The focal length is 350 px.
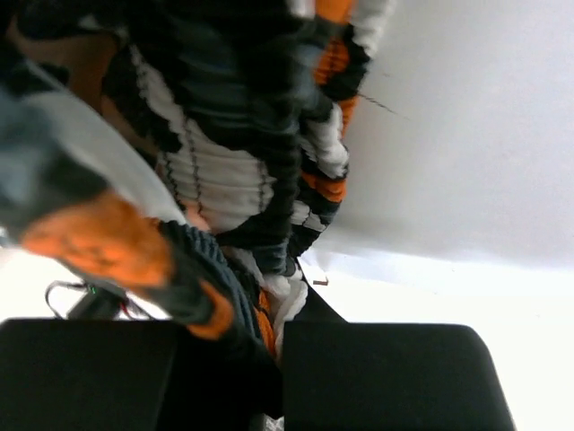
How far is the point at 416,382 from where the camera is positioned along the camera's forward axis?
30 millimetres

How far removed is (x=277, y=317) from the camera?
0.263 feet

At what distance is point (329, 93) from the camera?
8.8 centimetres

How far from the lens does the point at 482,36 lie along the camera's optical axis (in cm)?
6.7

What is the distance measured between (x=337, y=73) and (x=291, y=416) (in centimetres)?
7.6

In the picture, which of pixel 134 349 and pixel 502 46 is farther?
pixel 502 46

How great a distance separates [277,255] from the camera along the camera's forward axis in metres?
0.101

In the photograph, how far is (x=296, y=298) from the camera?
9.2 centimetres

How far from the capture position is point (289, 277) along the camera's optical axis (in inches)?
4.25

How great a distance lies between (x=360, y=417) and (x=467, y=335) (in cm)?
1.3

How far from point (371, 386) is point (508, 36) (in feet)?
0.228

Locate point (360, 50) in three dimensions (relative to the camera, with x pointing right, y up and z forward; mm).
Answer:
(15, 37, 79)

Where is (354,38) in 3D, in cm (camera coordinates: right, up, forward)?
(1.4, 3.9, 7.7)

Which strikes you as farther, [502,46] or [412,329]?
[502,46]

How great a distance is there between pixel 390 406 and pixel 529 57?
0.072 meters

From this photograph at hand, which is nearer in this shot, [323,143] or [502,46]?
[502,46]

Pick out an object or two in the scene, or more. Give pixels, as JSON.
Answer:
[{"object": "shorts", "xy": [224, 170]}]

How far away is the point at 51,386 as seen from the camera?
1.17 inches
